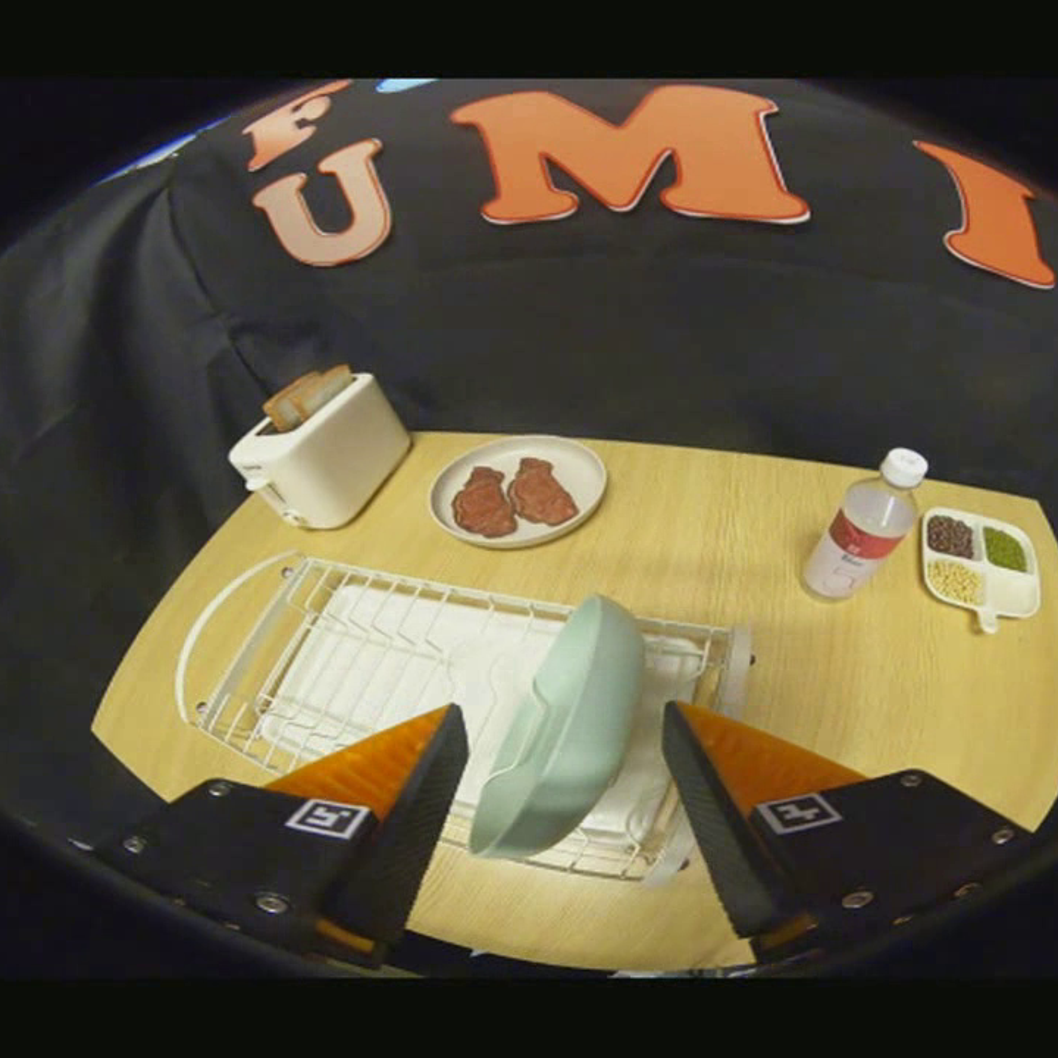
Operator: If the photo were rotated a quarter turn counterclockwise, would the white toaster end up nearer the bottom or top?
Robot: bottom
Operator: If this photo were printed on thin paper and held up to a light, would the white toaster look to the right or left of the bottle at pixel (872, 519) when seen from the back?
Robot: right
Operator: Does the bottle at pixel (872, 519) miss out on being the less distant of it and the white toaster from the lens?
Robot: no
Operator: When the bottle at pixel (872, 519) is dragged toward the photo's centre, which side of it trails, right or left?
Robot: right
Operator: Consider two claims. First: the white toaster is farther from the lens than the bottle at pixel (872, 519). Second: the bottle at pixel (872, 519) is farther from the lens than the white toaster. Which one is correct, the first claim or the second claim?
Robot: the first claim
